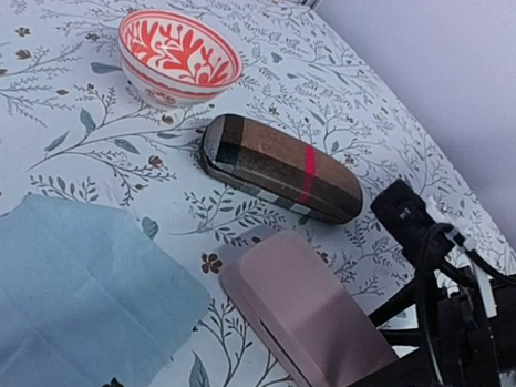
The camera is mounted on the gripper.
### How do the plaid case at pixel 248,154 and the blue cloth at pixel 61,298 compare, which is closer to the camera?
The blue cloth is nearer.

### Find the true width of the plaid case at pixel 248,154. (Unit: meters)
Probably around 0.060 m.

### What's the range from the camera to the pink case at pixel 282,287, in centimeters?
Close to 24.7 cm.

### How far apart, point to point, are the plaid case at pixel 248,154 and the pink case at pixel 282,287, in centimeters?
10.9 cm or so.

